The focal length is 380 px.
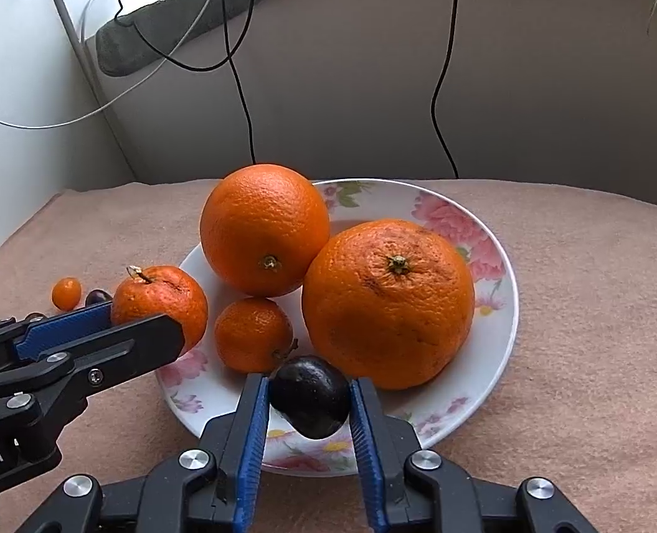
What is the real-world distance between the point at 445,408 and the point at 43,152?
567 mm

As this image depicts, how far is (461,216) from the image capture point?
0.20 meters

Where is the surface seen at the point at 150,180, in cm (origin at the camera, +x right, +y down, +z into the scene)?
(-29.5, -14.9, 58.2)

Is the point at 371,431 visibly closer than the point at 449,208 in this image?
Yes

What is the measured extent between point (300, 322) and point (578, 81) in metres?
0.36

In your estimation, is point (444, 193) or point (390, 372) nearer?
point (390, 372)

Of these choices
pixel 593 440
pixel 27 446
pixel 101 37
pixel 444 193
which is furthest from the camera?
pixel 101 37

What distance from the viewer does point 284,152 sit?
45.8 cm

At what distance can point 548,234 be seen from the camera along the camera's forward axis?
0.722 feet

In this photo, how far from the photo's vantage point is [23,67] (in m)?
0.35

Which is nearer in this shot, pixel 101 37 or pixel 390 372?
pixel 390 372

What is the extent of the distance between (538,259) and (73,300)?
0.34m

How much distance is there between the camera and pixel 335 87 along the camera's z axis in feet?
1.25

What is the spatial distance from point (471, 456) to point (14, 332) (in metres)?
0.20

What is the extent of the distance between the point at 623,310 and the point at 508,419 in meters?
0.10

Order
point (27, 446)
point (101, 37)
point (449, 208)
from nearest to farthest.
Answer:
point (27, 446)
point (449, 208)
point (101, 37)

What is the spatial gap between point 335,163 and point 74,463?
402mm

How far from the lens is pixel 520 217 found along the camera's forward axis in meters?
0.23

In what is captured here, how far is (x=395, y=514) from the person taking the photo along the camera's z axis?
0.213 ft

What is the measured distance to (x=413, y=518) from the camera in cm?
6.3

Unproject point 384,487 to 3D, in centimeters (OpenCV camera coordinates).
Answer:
(1.2, 4.6, 7.0)

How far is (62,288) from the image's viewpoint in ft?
0.83

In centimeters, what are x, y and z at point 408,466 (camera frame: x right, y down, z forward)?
(1.9, 4.4, 7.6)
